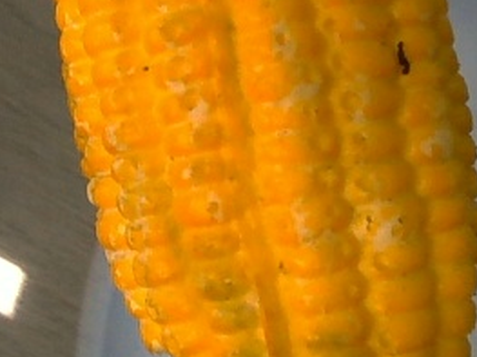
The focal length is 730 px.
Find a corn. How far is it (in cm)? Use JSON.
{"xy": [265, 91], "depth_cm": 7.3}
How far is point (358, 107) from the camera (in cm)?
7.4
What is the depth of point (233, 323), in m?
0.074
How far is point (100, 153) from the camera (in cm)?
8.1
